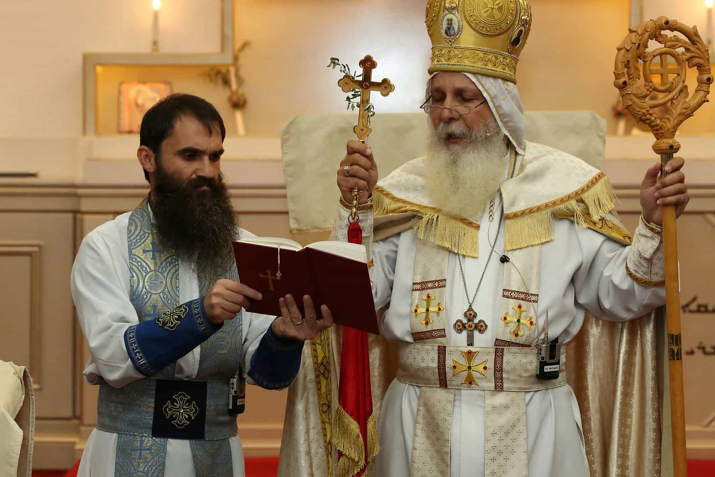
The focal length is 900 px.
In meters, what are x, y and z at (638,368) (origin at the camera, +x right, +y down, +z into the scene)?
(1.03, 0.48, 3.30)

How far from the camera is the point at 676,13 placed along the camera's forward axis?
241 inches

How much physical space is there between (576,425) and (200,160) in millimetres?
1562

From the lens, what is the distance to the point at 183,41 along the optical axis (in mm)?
6230

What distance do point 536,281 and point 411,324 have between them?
1.47 feet

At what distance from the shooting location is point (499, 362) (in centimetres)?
299

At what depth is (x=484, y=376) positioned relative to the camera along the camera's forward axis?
9.80ft

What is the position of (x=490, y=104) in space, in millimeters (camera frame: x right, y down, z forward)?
(464, -469, 3142)

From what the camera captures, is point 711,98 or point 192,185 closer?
point 192,185

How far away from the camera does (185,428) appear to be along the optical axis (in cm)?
275

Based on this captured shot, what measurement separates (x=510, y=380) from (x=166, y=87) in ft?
13.0

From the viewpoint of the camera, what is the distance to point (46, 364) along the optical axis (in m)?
5.77

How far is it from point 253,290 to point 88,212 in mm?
3416

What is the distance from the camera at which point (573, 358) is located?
11.4 feet

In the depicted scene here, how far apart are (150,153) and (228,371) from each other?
0.77 meters

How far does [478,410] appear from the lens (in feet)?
9.80

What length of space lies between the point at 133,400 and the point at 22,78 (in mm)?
4200

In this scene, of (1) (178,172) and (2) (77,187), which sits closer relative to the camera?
(1) (178,172)

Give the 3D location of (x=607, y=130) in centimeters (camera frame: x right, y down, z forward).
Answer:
(172, -75, 621)

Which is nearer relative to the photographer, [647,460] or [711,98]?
[647,460]

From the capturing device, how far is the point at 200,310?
102 inches
